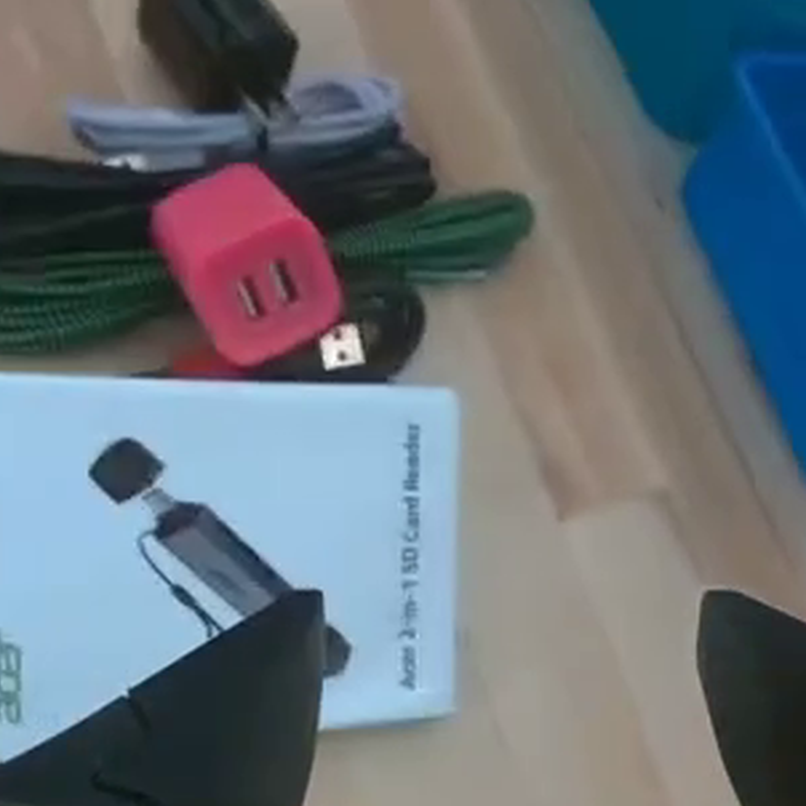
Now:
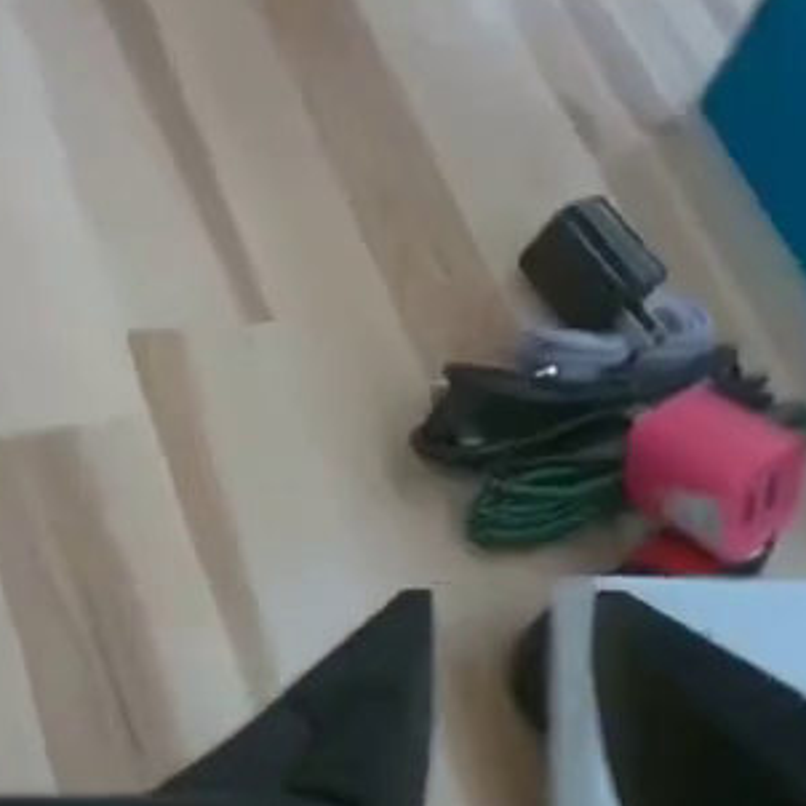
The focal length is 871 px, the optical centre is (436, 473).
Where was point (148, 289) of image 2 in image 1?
out of view
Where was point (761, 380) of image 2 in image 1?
[423, 162]
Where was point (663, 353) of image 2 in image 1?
[308, 135]
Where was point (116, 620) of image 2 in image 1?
out of view
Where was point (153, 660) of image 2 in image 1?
out of view
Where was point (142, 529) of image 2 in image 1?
out of view
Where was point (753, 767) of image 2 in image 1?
on the gripper
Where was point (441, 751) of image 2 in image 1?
out of view
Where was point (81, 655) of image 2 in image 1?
out of view
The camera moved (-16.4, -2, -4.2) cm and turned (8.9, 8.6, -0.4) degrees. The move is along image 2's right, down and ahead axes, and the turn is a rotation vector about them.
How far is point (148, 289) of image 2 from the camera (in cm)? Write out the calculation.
In image 1: out of view, so can't triangulate
Depth by eye ~ 24.5 cm
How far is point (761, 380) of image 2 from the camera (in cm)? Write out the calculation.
In image 1: (423, 162)
Lens distortion: small
With the camera's turn undone = (423, 162) rotated by (-8.9, -8.6, 0.4) degrees = (296, 304)
Shift in x = 296 - 761 = -465 px
Pixels from centre = 296 - 436 = -140 px
Depth = (focal length * move right - pixels from centre * move ahead) / shift = (871 * (-16.4) - (-140) * (-4.2)) / (-465) = (-14284.4 - 588) / (-465) = -14872.4 / (-465) = 32.0 cm
